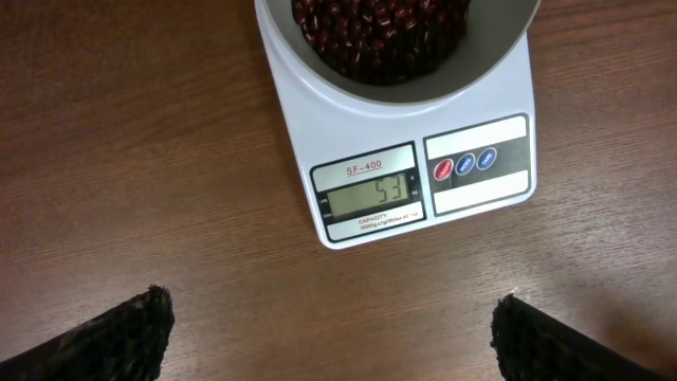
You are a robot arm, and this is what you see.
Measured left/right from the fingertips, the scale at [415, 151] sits 4.8 cm to the right.
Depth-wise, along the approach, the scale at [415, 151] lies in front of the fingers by 13.6 cm.
